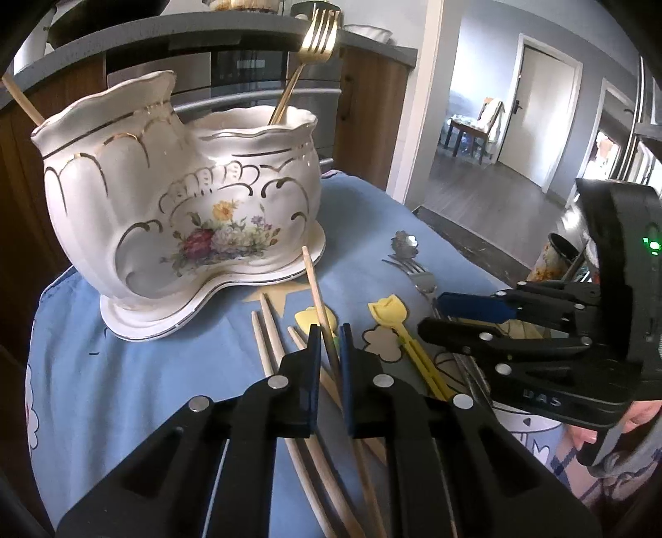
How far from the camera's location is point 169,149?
0.091 meters

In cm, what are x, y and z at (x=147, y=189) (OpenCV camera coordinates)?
(-7.7, -3.5, 8.5)

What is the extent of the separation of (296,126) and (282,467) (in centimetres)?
17.5

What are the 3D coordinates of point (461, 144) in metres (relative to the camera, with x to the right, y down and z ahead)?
(1.660, -1.570, 2.545)

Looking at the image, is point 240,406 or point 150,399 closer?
point 240,406

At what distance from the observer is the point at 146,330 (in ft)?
0.415

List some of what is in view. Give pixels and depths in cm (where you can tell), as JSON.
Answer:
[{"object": "wooden chopstick", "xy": [315, 285]}, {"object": "gold fork", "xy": [318, 37]}, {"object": "white floral holder", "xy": [186, 198], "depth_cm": 10.5}]

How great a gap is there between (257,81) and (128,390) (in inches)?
22.53

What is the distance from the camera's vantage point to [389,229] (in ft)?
0.839

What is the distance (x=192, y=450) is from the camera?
0.045m

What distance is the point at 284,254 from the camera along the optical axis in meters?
0.165

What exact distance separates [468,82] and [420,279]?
141.10 inches

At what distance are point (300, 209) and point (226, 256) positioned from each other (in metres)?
0.054

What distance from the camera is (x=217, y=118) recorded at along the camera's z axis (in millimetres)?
137

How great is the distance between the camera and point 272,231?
5.54 inches

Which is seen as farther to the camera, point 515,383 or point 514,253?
point 514,253

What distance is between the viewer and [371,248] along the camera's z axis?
0.232 m

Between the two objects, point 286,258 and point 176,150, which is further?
point 286,258
